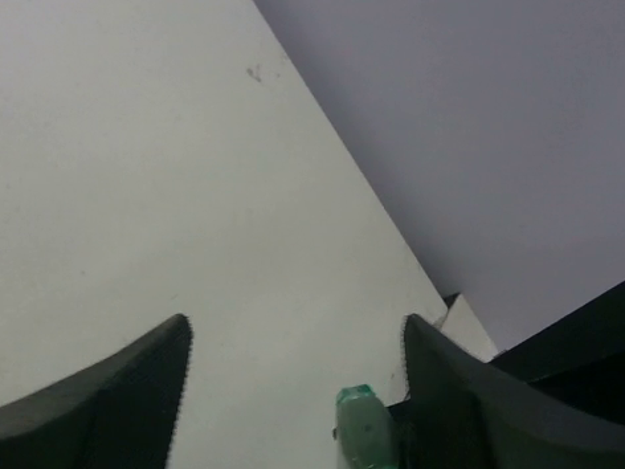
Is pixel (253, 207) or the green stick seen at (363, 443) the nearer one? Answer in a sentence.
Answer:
I'd say the green stick seen at (363, 443).
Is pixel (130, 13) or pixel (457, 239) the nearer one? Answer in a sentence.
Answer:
I'd say pixel (130, 13).
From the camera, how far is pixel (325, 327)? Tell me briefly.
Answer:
Roughly 58.2 cm.
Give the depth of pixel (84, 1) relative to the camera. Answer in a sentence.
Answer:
That's 52.5 cm.
